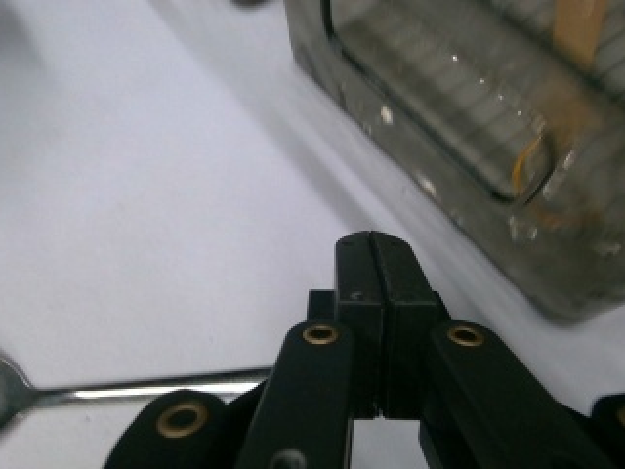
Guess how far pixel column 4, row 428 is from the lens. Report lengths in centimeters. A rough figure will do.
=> Its depth is about 13cm.
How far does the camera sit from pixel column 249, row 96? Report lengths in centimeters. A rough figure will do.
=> It's about 18cm away.
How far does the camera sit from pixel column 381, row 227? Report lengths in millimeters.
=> That's 146mm.
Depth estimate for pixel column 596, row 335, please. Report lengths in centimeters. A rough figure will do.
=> I'd say 12cm.
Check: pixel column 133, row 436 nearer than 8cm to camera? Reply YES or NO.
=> YES.
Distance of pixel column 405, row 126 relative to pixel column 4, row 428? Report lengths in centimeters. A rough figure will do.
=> I'd say 15cm.
